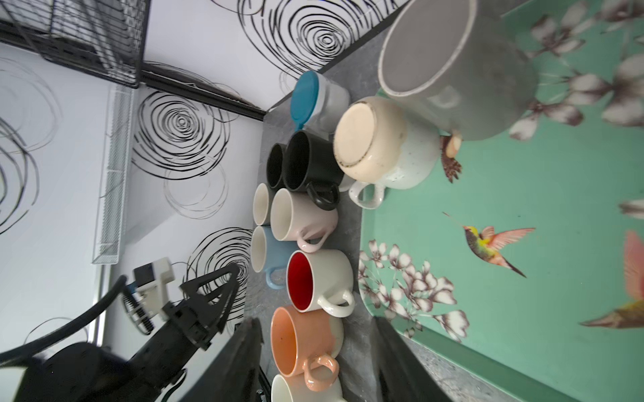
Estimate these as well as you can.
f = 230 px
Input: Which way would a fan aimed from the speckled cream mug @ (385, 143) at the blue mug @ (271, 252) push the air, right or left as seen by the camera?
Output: left
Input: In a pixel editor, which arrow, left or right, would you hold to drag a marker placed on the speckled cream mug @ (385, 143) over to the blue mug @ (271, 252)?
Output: left
